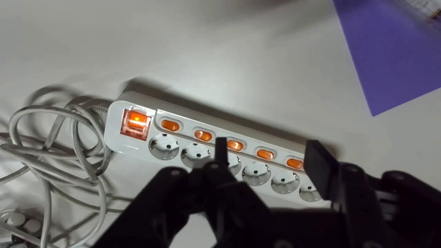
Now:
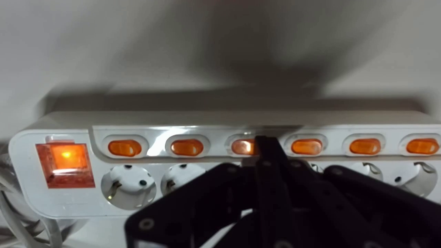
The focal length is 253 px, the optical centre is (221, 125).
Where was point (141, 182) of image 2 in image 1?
[167, 146]
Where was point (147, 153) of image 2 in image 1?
[181, 132]
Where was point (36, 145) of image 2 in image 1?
[124, 109]
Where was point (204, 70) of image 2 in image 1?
[224, 95]
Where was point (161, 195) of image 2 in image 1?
[179, 156]
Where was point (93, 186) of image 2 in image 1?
[145, 140]
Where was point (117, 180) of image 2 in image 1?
[154, 140]
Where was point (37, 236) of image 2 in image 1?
[87, 158]
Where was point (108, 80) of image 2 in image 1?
[169, 83]
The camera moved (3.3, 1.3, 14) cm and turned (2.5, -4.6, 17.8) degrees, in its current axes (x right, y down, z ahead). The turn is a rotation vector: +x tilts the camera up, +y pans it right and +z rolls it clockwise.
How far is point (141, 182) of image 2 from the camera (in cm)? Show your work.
In image 1: (167, 146)
Lens distortion: small
Corrected for the turn = (167, 146) rotated by (-2.5, 4.6, -17.8) degrees = (198, 169)
Parallax in x = 198 − 141 = 57 px
Pixels from centre = 198 − 221 = -23 px
Depth = (focal length × move right − pixels from centre × move ahead) / parallax = (253 × 3.3 − (-23) × 14) / 57 = (834.9 − (-322)) / 57 = 1156.9 / 57 = 20.3 cm
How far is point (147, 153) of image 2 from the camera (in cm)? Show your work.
In image 1: (181, 132)
Lens distortion: small
Corrected for the turn = (181, 132) rotated by (-2.5, 4.6, -17.8) degrees = (207, 152)
Parallax in x = 207 − 147 = 60 px
Pixels from centre = 207 − 221 = -14 px
Depth = (focal length × move right − pixels from centre × move ahead) / parallax = (253 × 3.3 − (-14) × 14) / 60 = (834.9 − (-196)) / 60 = 1030.9 / 60 = 17.2 cm
